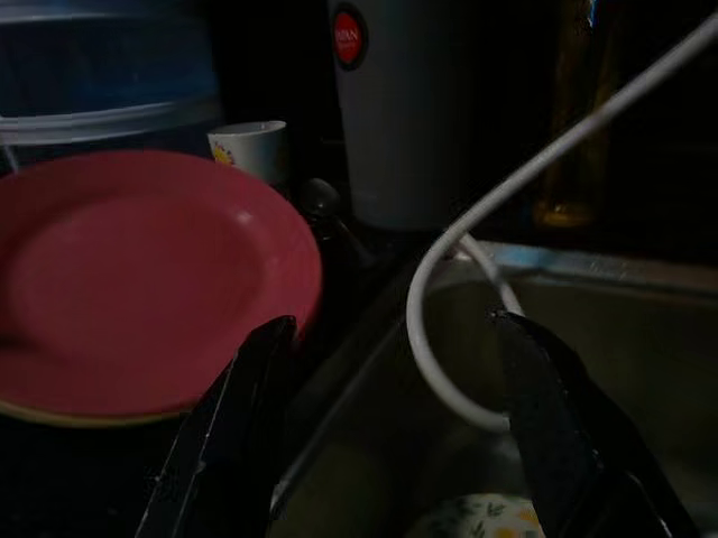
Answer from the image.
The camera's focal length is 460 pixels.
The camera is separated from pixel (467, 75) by 0.350 m.
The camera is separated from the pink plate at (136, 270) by 0.284 m.
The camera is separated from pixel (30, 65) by 0.421 m.
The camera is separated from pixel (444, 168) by 0.373 m.
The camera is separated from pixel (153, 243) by 0.302 m.
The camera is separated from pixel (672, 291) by 0.333 m.
